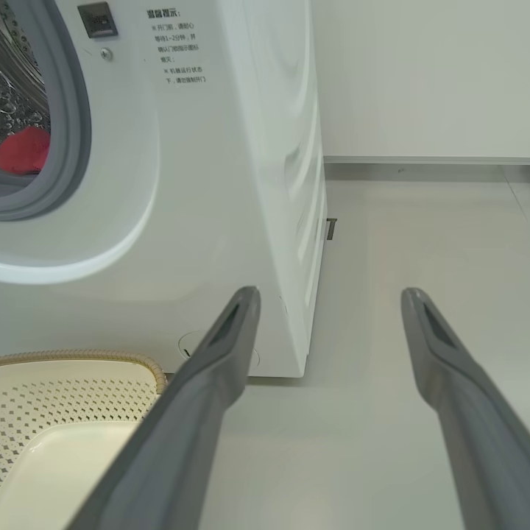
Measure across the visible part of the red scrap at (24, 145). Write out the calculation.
True span ≈ 5.4 cm
Opposite edges: (17, 174), (29, 127)
Apparent span = √((29 − 17)² + (174 − 127)²) = 49 px
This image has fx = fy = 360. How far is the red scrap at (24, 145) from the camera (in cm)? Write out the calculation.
Distance = focal length × true span ÷ apparent span = 360 × 5.4 ÷ 49 = 39.7 cm
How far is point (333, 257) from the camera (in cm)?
73.3
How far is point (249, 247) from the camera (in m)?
0.343
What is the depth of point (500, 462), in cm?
5.8
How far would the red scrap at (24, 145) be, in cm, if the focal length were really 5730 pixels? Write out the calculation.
Distance = focal length × true span ÷ apparent span = 5730 × 5.4 ÷ 49 = 631.5 cm
